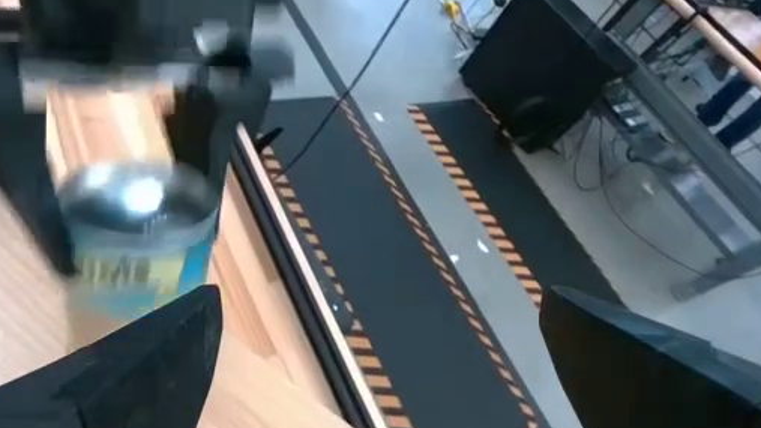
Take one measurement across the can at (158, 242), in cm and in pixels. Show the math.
Physical size ≈ 5.5 cm
Edges: (74, 242), (212, 242)
Size in pixels = 212 - 74 = 138 px
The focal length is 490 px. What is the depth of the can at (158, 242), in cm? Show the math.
Depth = focal length · physical size / size in pixels = 490 · 5.5 / 138 = 19.5 cm
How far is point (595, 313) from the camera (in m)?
0.089
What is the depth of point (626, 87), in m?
2.283
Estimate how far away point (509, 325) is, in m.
1.807
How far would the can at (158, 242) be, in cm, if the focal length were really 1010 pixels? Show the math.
Depth = focal length · physical size / size in pixels = 1010 · 5.5 / 138 = 40.3 cm
